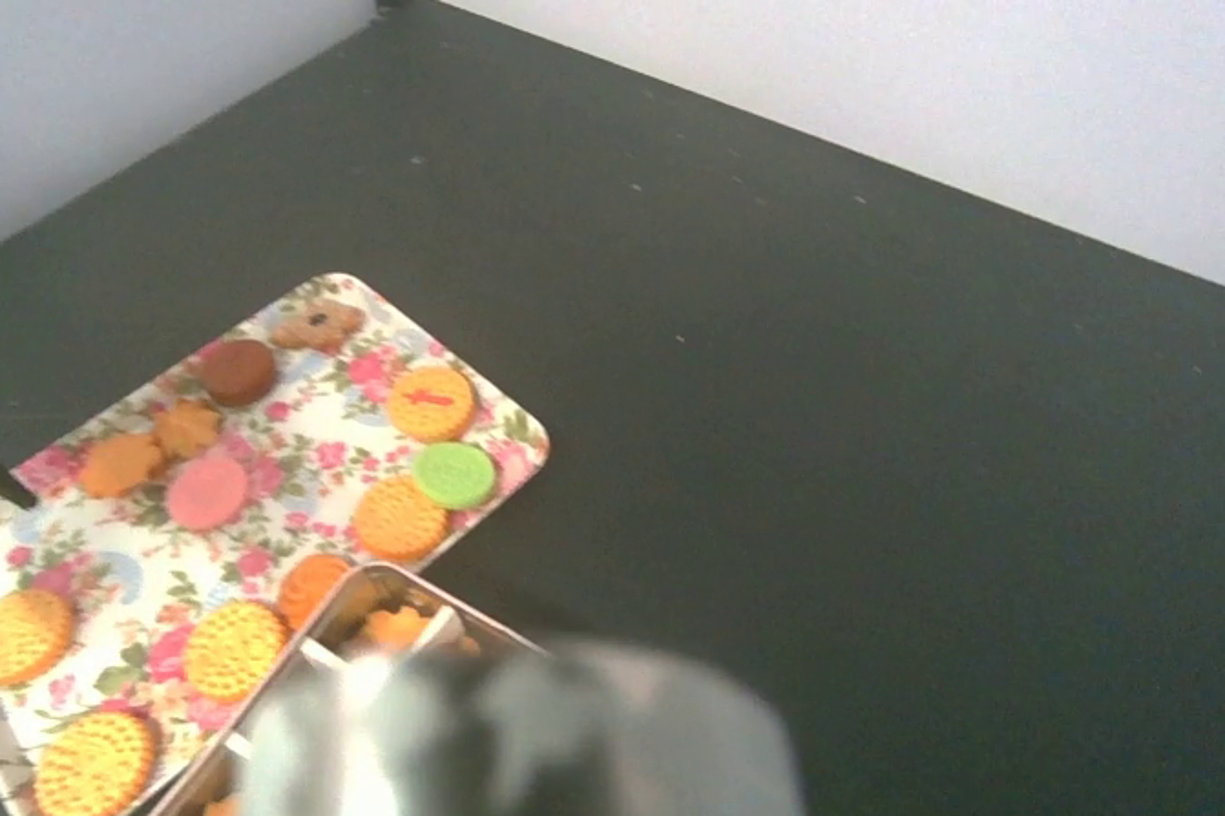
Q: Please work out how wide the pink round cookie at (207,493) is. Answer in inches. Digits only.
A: 1.8
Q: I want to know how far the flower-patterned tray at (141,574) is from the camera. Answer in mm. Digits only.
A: 406
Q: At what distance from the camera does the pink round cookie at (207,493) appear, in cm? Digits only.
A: 42.7
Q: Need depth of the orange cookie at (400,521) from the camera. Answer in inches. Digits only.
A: 15.8
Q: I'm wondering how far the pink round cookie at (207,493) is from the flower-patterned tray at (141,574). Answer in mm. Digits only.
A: 52
